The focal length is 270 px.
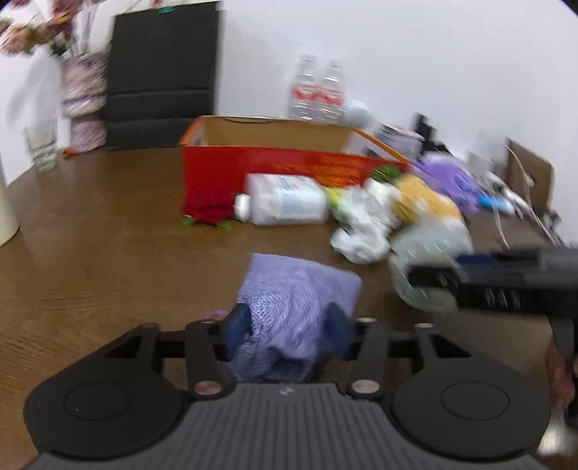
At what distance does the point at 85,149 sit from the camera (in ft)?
1.604

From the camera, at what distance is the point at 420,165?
367 millimetres

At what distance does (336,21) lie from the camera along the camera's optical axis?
0.498 metres

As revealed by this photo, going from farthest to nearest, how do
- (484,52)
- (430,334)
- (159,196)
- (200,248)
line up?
(484,52) → (159,196) → (200,248) → (430,334)

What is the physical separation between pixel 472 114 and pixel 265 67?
0.682m

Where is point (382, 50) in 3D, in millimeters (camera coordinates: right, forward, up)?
(247, 552, 512)

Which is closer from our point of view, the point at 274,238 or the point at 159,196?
the point at 274,238

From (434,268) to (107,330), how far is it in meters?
0.241

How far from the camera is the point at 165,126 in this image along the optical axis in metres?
0.502

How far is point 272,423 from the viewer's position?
4.7 centimetres

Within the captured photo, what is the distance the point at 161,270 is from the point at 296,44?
2.001 feet

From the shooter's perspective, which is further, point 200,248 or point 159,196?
point 159,196

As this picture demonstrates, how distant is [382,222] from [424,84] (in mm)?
624

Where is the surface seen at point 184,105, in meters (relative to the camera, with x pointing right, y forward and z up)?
(-0.222, 0.485, 0.290)

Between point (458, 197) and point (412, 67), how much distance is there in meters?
0.478

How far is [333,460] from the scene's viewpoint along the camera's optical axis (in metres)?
0.037

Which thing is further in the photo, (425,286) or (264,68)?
(264,68)

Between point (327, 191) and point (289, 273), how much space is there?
0.710 ft

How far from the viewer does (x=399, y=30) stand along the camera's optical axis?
512mm

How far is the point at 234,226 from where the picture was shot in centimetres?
29.8

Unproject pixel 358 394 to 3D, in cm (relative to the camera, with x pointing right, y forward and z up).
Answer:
(1.7, 5.6, -3.7)

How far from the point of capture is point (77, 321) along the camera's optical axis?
0.533 feet

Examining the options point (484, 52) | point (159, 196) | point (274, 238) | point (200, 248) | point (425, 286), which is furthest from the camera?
point (484, 52)
